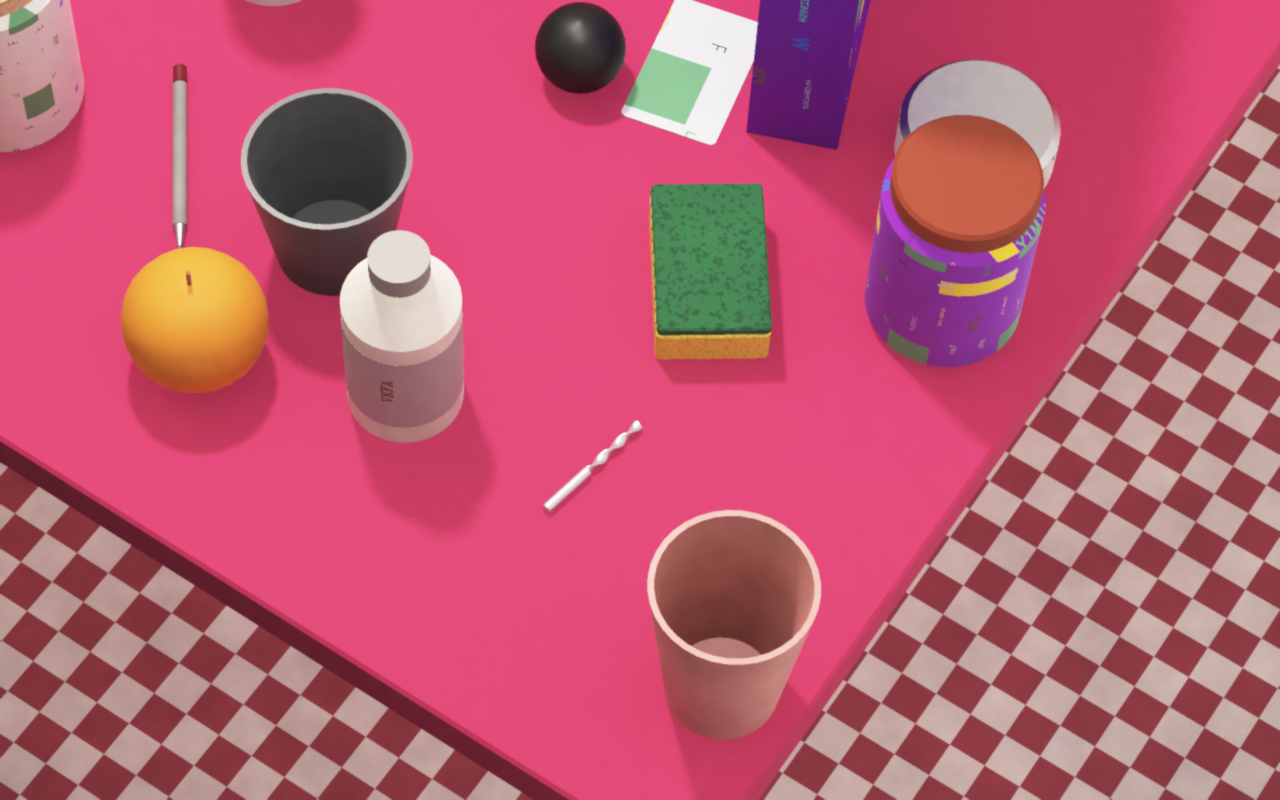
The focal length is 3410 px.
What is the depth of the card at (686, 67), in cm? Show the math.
Physical size ≈ 5.4 cm
Endpoints: (651, 51), (739, 91)
Size in pixels = √((739 − 651)² + (91 − 51)²) = 97 px
Depth = focal length × physical size ÷ size in pixels = 3410 × 5.4 ÷ 97 = 189.8 cm
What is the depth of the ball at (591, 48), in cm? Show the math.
Physical size ≈ 4.8 cm
Endpoints: (535, 48), (625, 48)
Size in pixels = 625 − 535 = 90 px
Depth = focal length × physical size ÷ size in pixels = 3410 × 4.8 ÷ 90 = 181.9 cm
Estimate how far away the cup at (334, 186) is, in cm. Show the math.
Physical size ≈ 8.4 cm
Endpoints: (260, 218), (412, 154)
Size in pixels = √((412 − 260)² + (218 − 154)²) = 165 px
Depth = focal length × physical size ÷ size in pixels = 3410 × 8.4 ÷ 165 = 173.6 cm
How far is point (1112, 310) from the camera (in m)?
2.71
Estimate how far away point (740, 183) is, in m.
1.77
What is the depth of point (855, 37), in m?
1.76
